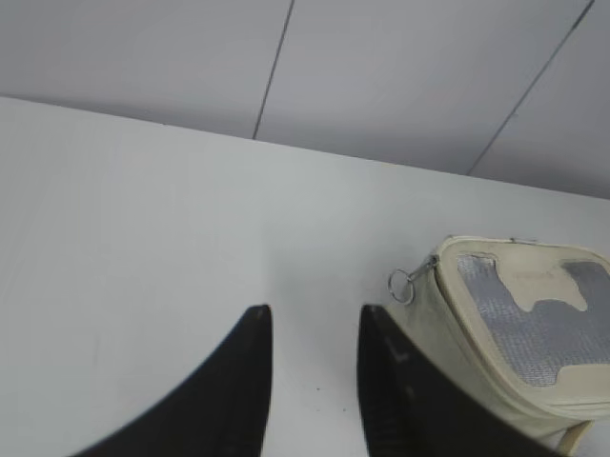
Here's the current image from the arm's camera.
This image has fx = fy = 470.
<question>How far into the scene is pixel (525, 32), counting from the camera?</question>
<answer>The depth is 25.8 inches.</answer>
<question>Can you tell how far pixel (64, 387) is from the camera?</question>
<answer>The camera is 14.4 inches from pixel (64, 387).</answer>
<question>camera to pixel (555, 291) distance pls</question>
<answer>Its depth is about 16.0 inches.</answer>
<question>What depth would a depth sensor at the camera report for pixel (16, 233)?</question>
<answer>17.6 inches.</answer>
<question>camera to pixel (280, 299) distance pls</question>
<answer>Close to 19.1 inches.</answer>
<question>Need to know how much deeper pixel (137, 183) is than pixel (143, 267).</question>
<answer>Pixel (137, 183) is 2.9 inches farther back.</answer>
